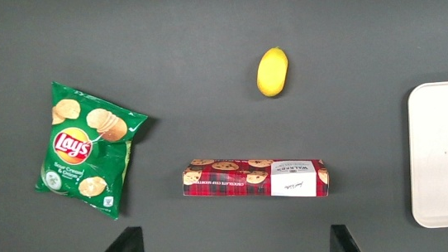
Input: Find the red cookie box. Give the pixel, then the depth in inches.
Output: column 255, row 178, 20.0 inches
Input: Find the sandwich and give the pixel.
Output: I can't see the sandwich here.
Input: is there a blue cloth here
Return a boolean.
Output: False
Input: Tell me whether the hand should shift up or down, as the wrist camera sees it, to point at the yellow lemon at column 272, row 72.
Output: Up.
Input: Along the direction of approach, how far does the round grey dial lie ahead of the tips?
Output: I don't see a round grey dial.
